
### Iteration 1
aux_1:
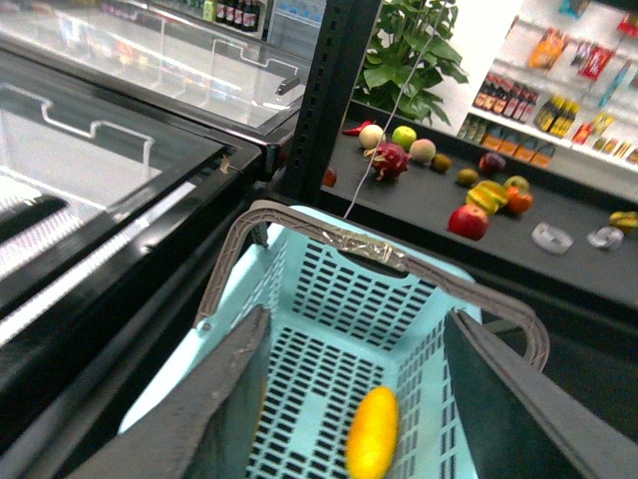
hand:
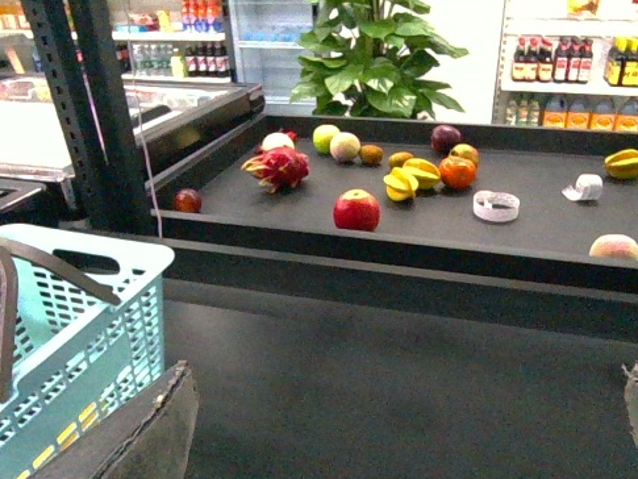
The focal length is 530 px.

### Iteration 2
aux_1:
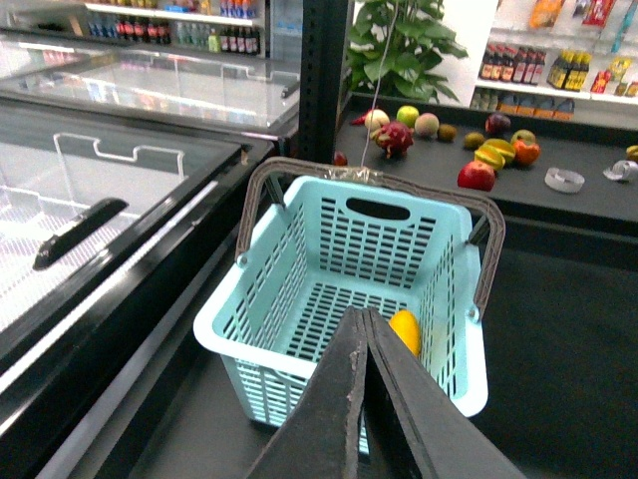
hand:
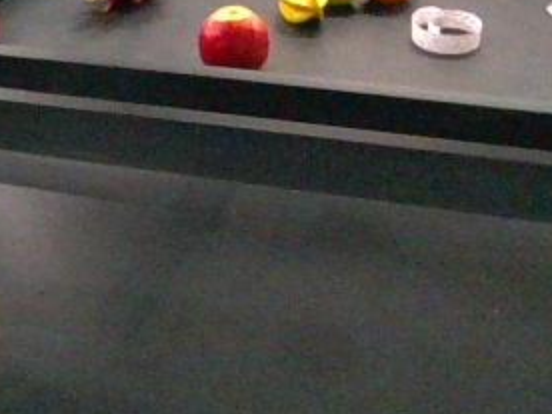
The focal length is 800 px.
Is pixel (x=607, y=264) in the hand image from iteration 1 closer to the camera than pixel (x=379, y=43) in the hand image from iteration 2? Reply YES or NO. YES
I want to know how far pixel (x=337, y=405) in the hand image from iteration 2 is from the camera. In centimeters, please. 63 centimetres
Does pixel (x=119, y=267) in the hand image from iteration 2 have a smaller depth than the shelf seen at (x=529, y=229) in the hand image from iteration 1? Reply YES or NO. YES
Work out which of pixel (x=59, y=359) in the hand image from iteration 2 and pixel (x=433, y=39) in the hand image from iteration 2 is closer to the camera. pixel (x=59, y=359) in the hand image from iteration 2
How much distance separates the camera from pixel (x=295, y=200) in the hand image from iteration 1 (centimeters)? 125 centimetres
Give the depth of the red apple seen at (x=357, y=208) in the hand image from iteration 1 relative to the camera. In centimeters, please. 106 centimetres
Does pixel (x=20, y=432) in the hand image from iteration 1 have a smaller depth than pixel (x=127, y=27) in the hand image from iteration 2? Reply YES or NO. YES
